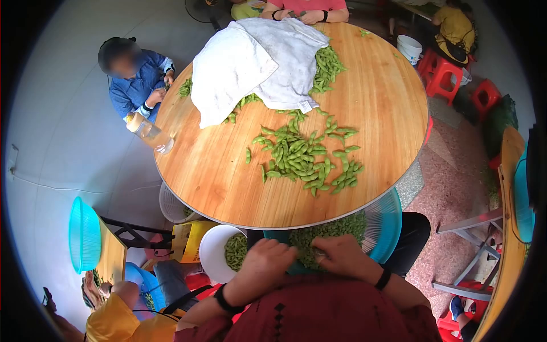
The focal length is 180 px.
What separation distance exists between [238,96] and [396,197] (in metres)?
0.543

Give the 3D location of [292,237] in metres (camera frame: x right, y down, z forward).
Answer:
(0.071, 0.244, 0.578)

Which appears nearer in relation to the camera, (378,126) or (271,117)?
(378,126)

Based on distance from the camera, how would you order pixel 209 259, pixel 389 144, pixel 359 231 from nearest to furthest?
1. pixel 389 144
2. pixel 359 231
3. pixel 209 259

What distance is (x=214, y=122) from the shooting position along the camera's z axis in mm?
509

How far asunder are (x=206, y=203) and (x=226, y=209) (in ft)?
0.207

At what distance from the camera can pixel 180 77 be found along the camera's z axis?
76.8 centimetres

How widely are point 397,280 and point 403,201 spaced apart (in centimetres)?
92.1

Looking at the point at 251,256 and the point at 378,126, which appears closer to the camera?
the point at 251,256

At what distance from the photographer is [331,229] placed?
0.548 metres

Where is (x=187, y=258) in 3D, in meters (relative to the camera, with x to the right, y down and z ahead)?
(-0.457, 0.486, 0.773)

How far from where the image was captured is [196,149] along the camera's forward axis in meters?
0.509

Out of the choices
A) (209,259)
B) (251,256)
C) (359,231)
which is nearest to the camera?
(251,256)

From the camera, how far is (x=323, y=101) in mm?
466

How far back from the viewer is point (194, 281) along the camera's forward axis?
0.914 meters

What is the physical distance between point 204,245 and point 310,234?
0.532 meters

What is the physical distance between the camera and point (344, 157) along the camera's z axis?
382 mm

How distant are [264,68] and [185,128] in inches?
13.64

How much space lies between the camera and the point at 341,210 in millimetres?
345

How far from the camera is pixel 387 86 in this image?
43.9 centimetres

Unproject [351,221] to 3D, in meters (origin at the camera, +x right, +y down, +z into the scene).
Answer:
(0.273, 0.186, 0.548)

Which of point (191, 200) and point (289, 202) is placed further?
point (191, 200)

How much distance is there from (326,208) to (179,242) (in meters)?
0.894
